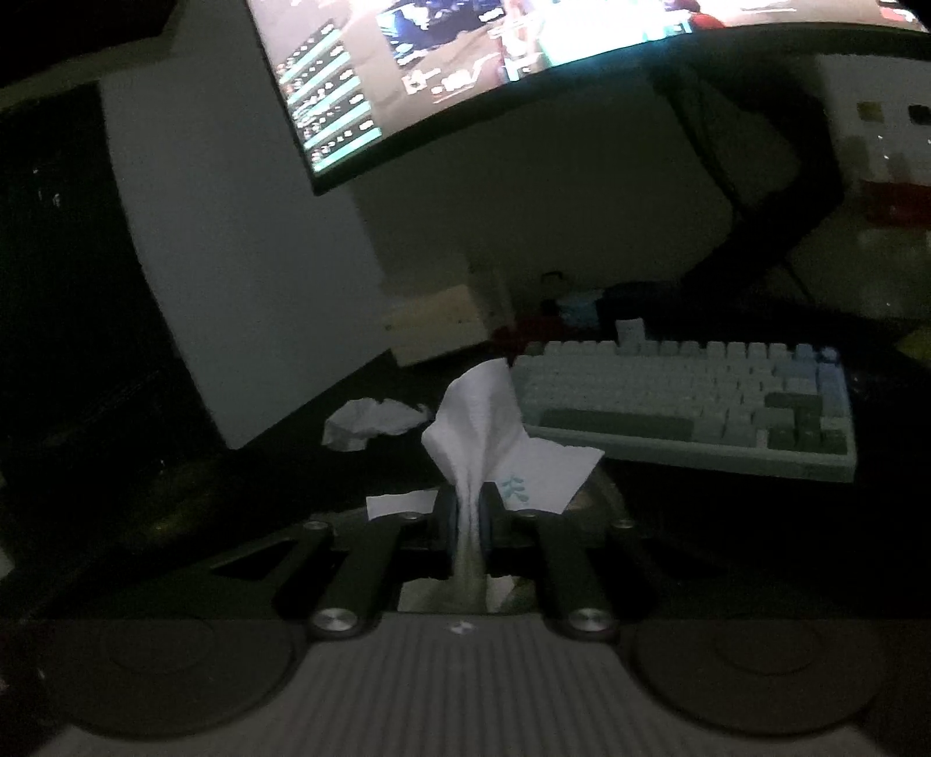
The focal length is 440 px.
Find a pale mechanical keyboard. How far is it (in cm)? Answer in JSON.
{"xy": [757, 408], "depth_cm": 24.7}
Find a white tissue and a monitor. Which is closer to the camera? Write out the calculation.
White tissue: at (363, 418), depth ~ 42.8 cm
Monitor: at (373, 80), depth ~ 28.7 cm
Comparison: 28.7 < 42.8
Closer: monitor
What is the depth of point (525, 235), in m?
0.575
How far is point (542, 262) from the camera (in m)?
0.582
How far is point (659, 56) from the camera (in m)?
0.178
